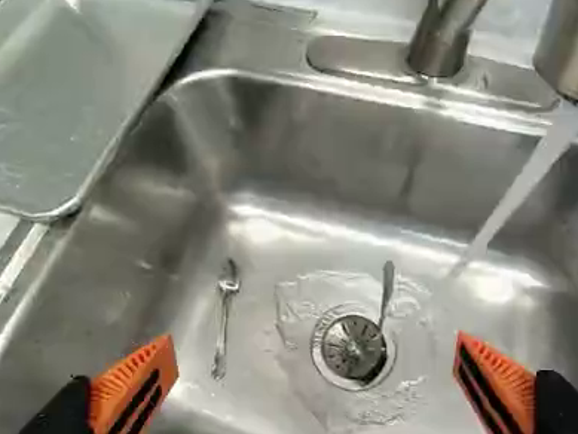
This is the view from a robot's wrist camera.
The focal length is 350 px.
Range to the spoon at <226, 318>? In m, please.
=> about 0.482 m
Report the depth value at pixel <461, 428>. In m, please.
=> about 0.388 m
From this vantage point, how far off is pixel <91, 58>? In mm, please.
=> about 428 mm
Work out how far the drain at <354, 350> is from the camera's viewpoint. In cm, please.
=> about 45.4 cm
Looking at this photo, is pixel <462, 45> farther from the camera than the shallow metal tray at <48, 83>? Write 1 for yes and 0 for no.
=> 0
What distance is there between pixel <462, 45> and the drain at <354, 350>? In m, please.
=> about 0.364 m
